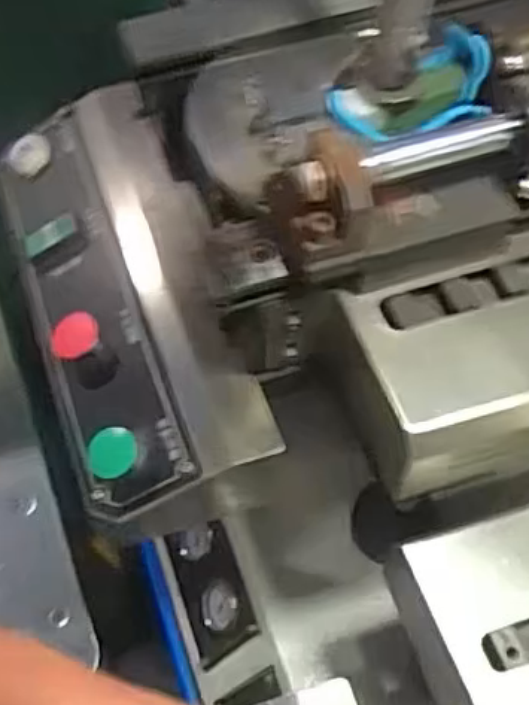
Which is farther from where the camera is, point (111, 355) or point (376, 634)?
point (376, 634)

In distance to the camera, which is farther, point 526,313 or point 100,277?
point 100,277

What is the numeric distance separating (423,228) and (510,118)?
81 mm

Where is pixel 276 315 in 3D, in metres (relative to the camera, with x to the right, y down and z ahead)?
(0.008, -0.025, 0.590)

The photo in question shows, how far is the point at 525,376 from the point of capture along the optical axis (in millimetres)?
552

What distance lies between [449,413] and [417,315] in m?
0.094

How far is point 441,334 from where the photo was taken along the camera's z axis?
0.566 m

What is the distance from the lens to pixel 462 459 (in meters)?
0.562

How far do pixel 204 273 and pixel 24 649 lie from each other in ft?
0.895

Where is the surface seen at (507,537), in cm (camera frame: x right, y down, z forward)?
(17.1, 13.1, 59.8)

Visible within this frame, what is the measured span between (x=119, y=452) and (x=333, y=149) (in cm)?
26.5

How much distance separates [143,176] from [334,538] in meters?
0.388

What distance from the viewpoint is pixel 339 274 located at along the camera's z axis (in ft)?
1.835

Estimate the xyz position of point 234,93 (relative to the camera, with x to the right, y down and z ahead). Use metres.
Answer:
(-0.024, -0.194, 0.656)

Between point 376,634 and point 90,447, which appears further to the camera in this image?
point 376,634

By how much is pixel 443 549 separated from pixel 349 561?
8.95 inches

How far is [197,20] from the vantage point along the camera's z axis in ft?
2.268

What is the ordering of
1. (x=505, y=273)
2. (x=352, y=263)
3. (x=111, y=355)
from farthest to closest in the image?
(x=111, y=355)
(x=505, y=273)
(x=352, y=263)

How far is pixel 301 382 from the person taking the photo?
656 mm

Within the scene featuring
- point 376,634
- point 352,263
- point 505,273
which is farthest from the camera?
point 376,634

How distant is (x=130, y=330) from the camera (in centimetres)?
67.7

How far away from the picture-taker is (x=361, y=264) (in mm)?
557

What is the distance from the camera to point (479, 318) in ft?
1.885
